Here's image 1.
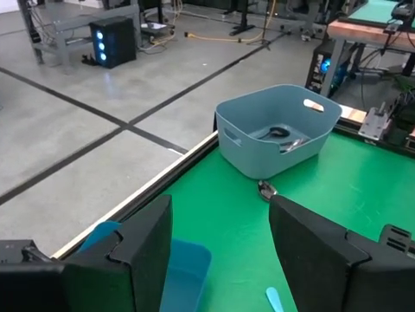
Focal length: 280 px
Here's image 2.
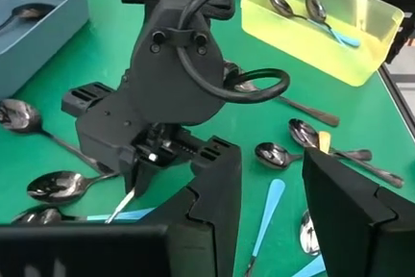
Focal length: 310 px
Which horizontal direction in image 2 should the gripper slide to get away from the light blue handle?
left
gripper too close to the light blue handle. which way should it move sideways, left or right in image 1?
left
